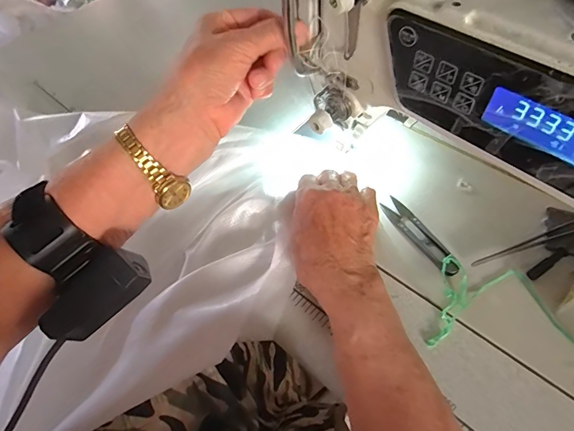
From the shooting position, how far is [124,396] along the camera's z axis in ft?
1.255

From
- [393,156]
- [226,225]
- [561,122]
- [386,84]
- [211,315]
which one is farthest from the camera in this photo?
[393,156]

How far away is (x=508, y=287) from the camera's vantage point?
328mm

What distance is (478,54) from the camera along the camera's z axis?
201 millimetres

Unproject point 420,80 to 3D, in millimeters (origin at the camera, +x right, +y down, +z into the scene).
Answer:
(83, -84, 236)

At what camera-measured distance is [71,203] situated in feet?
0.799

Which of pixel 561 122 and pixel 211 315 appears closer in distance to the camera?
pixel 561 122

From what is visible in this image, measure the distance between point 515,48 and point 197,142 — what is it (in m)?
0.198

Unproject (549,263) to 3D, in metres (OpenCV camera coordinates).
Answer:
(0.231, 0.042, 0.333)

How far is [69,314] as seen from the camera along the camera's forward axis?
244 millimetres

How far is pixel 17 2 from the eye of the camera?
152.7 cm

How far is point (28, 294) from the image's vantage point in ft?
0.812

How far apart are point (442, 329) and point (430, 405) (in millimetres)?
78

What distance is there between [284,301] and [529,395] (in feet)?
0.660

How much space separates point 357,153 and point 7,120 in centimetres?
48.6

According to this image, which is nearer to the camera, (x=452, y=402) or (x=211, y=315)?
(x=452, y=402)

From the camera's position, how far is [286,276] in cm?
34.8

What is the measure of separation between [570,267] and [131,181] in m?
0.368

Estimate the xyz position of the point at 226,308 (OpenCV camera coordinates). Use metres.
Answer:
(-0.053, 0.081, 0.337)

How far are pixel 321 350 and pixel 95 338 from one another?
244mm

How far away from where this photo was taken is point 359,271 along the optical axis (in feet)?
0.987

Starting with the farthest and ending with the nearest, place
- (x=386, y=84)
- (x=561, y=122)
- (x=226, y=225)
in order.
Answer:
(x=226, y=225), (x=386, y=84), (x=561, y=122)
